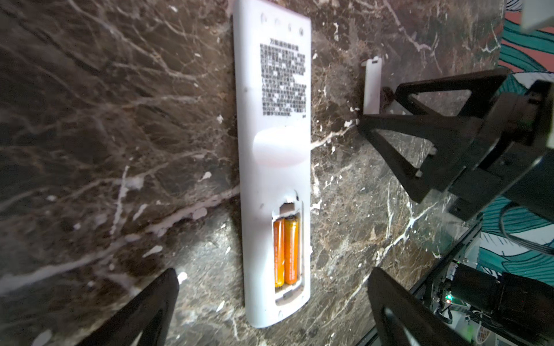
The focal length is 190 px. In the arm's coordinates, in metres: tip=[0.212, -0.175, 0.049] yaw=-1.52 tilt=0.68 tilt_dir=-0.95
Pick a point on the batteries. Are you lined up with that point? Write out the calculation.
Batteries: pixel (286, 251)
Where the gripper would land if lowered straight down: (241, 251)
Offset right in the image ~ 0.029 m
Offset up in the image ~ -0.005 m
Image right, in the arm's axes = (cos(yaw), sin(yaw)) = (cos(-1.52), sin(-1.52)) = (0.051, -0.999)
Image up, in the arm's axes = (-sin(yaw), cos(yaw)) = (0.999, 0.051)
Move = offset right * image right + offset up * image up = 0.029 * (0.051, -0.999) + (-0.005) * (0.999, 0.051) = (-0.004, -0.029) m
Target = tip + move = (0.212, -0.175) + (-0.004, -0.029) = (0.208, -0.204) m
Distance to move = sqrt((-0.004)**2 + (-0.029)**2) = 0.029 m
Lined up (within 0.02 m)? 0.029 >= 0.02, so no
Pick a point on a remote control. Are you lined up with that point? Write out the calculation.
Remote control: pixel (273, 149)
Where the gripper would land if lowered straight down: (241, 251)
Offset right in the image ~ 0.016 m
Offset up in the image ~ 0.058 m
Image right, in the arm's axes = (cos(yaw), sin(yaw)) = (cos(-1.52), sin(-1.52)) = (0.051, -0.999)
Image up, in the arm's axes = (-sin(yaw), cos(yaw)) = (0.999, 0.051)
Move = offset right * image right + offset up * image up = 0.016 * (0.051, -0.999) + 0.058 * (0.999, 0.051) = (0.059, -0.013) m
Target = tip + move = (0.212, -0.175) + (0.059, -0.013) = (0.271, -0.188) m
Distance to move = sqrt(0.059**2 + (-0.013)**2) = 0.060 m
Lined up (within 0.02 m)? 0.060 >= 0.02, so no
